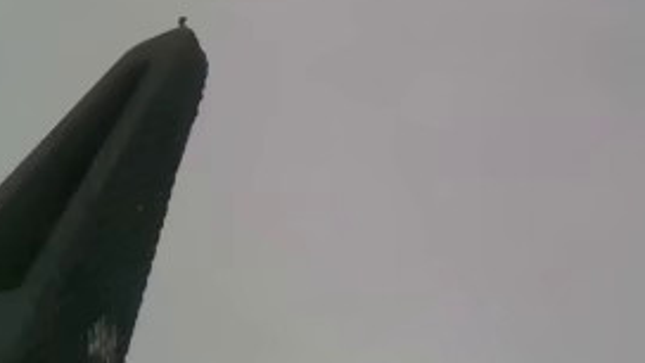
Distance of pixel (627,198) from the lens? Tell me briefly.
That's 12.2 inches.
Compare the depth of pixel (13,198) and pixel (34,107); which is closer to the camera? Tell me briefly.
It looks like pixel (13,198) is nearer.
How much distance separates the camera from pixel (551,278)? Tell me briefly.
About 11.3 inches from the camera.
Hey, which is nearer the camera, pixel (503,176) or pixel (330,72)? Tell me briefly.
Pixel (503,176) is closer.
